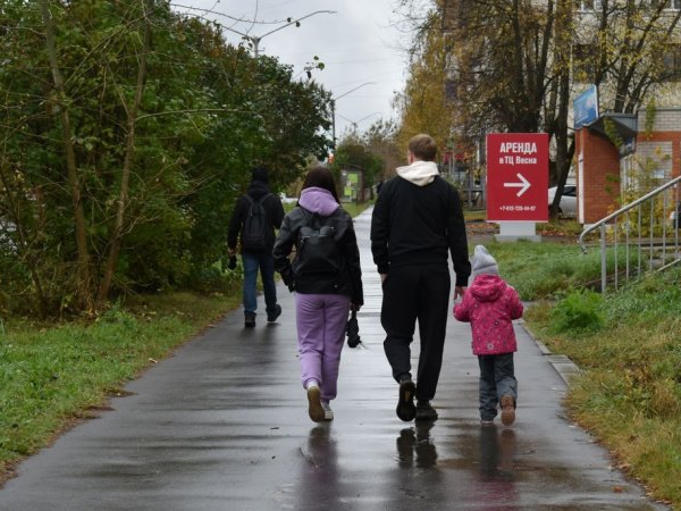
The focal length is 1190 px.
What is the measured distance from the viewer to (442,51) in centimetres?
3674

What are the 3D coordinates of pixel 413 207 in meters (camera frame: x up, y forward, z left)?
(0.31, 7.74, -0.48)

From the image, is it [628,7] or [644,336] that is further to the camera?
[628,7]

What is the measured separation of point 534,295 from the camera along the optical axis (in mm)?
15882

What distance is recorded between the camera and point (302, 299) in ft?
26.6

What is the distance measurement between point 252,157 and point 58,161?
5000 millimetres

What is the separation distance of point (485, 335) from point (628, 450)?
1508 mm

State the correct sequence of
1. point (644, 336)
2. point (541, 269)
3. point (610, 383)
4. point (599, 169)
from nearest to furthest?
point (610, 383) < point (644, 336) < point (541, 269) < point (599, 169)

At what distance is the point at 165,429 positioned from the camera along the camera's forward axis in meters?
7.75

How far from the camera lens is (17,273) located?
13734mm

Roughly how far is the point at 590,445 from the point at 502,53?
3044cm

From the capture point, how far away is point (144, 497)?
5.90 metres

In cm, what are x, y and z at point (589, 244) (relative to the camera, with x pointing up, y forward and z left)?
(20, 2227, -468)

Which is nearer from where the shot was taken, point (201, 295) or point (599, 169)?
point (201, 295)

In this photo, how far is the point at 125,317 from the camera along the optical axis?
509 inches

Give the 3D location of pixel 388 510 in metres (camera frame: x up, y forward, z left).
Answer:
(-1.21, 5.63, -0.23)

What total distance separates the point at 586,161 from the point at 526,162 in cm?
527

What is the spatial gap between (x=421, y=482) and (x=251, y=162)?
1223 centimetres

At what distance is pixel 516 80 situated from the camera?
122ft

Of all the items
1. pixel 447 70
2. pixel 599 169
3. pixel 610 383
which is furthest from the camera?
pixel 447 70

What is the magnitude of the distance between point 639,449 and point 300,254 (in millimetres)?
2680

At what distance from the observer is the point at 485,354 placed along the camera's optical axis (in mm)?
7802

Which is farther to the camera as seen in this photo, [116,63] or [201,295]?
[201,295]
